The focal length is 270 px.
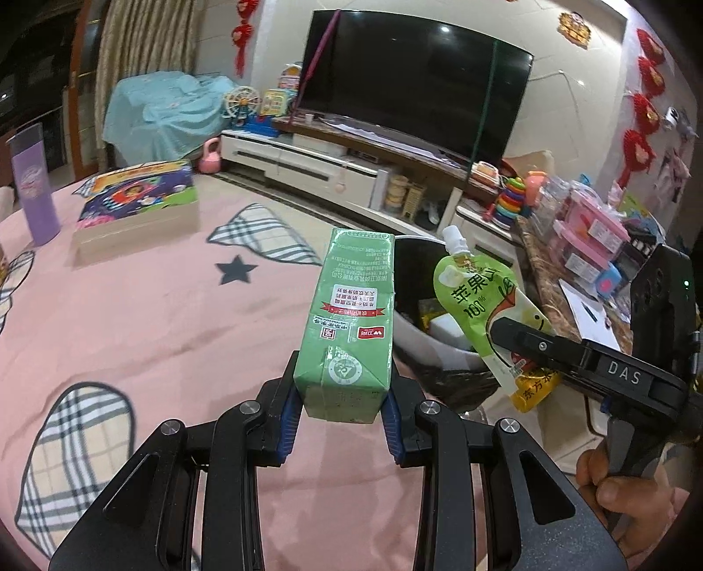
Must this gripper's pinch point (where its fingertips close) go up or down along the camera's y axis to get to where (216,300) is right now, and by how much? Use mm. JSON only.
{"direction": "up", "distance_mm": 25}

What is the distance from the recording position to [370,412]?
95 millimetres

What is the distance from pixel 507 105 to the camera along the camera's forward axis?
32.74 inches

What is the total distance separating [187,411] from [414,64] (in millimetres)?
1480

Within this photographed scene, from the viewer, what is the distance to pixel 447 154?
117.1 centimetres

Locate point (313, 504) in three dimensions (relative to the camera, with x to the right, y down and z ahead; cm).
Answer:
(-1.6, 13.6, 13.1)

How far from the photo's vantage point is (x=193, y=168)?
1.588 m

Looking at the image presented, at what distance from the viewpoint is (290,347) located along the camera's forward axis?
21.9 centimetres

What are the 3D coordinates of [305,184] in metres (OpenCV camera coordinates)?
(-0.184, -0.575, 1.398)

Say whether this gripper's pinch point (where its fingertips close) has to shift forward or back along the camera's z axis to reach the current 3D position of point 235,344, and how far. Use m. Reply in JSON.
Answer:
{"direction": "forward", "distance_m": 0.080}

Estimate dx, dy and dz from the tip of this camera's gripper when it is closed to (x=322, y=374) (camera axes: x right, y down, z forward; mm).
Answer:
(-5, -7, -47)

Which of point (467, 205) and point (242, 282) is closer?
point (242, 282)

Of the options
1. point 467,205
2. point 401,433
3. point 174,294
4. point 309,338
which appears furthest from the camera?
point 467,205

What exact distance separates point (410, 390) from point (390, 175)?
1290 millimetres

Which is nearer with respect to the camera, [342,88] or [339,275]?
[339,275]

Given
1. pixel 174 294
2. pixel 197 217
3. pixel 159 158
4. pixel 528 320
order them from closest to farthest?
pixel 528 320 < pixel 174 294 < pixel 197 217 < pixel 159 158

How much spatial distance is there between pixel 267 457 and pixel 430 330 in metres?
0.266

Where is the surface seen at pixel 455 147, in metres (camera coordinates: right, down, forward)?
(0.559, -0.679, 1.081)

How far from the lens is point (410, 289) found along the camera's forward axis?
15.44 inches

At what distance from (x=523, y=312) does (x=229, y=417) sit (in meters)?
0.179

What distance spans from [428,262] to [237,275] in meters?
0.254

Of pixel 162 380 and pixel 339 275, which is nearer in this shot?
pixel 339 275

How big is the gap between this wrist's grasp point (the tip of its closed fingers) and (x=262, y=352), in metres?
0.103

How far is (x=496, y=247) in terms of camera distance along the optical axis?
1051 mm

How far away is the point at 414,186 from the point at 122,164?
209.5 centimetres

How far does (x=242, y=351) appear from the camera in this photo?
0.679 feet

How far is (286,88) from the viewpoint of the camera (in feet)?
4.618
